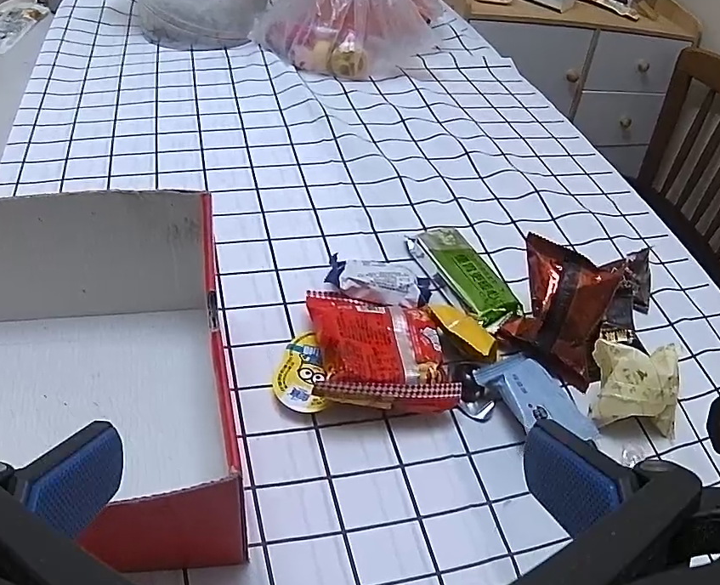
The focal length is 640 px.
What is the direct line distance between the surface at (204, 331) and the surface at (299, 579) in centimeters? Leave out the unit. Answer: 19.8
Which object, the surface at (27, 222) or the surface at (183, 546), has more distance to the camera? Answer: surface at (27, 222)
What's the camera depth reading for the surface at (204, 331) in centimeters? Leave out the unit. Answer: 45.4
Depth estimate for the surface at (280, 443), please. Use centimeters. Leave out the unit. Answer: 39.8
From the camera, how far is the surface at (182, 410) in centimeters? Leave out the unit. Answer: 40.3
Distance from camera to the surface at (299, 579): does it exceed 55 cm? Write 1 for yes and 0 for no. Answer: 0
